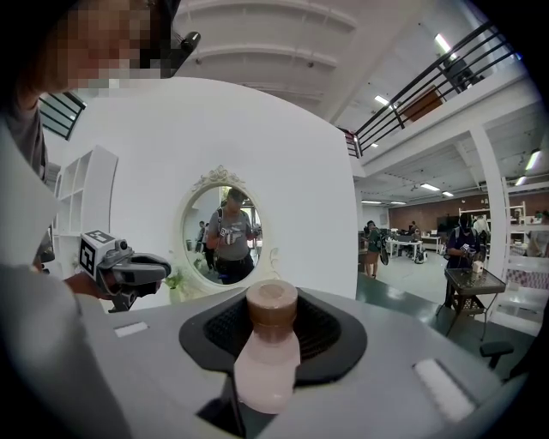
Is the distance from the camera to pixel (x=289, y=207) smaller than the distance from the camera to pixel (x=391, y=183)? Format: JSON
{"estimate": true}

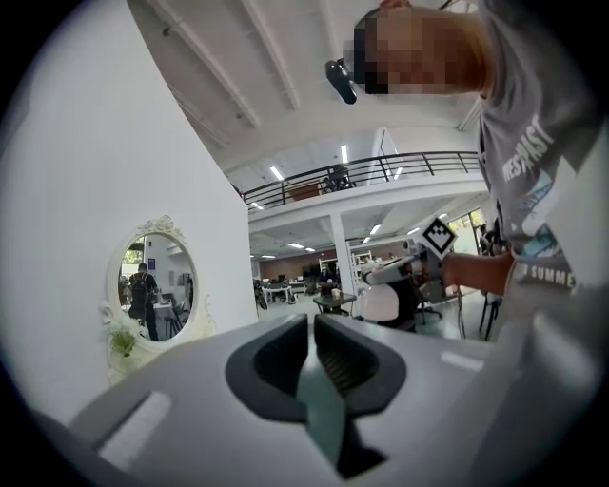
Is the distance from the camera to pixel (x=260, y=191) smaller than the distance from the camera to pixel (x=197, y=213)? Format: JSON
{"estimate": false}

